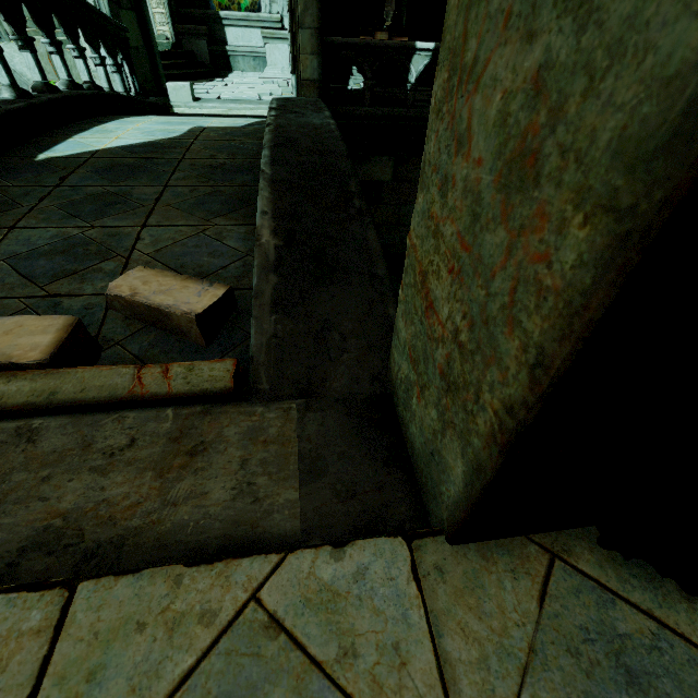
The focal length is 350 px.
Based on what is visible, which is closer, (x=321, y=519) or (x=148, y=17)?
(x=321, y=519)

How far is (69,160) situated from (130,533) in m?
4.11

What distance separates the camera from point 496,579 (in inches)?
37.8

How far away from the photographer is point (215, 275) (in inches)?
93.7

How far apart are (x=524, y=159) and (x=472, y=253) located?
22cm

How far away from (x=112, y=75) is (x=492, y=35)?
971 cm

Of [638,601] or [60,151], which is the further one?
[60,151]

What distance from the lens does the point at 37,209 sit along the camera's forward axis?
9.16ft

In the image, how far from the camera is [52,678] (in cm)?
76

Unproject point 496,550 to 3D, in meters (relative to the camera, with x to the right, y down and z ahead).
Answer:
(0.43, 0.59, 1.02)

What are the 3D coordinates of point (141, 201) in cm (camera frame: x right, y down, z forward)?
(-178, -127, 299)

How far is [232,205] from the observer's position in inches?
119

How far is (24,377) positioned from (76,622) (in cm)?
117

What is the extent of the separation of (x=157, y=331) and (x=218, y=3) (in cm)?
2249

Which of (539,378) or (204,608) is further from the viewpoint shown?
(204,608)

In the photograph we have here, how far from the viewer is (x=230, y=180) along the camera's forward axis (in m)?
3.40

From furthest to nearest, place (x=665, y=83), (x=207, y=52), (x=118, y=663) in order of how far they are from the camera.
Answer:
(x=207, y=52) > (x=118, y=663) > (x=665, y=83)

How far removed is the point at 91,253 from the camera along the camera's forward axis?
244 cm

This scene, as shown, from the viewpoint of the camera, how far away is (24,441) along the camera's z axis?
52.2 inches

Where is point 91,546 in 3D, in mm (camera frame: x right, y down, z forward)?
(-790, 606, 1068)

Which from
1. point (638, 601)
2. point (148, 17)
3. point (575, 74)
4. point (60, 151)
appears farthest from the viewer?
point (148, 17)

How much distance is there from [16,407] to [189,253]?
145 centimetres

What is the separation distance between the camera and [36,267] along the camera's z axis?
2314 millimetres
